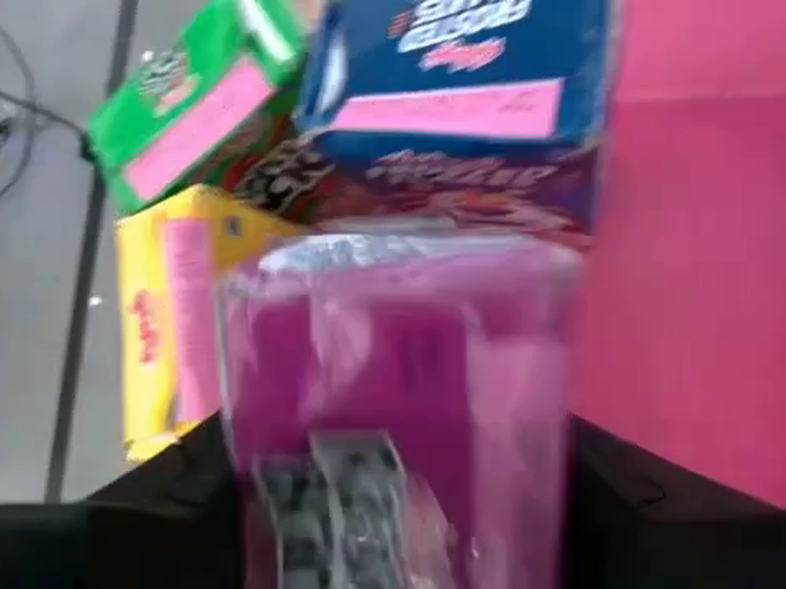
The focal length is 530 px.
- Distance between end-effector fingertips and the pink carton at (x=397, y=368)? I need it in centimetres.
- About 4.5 cm straight-line.
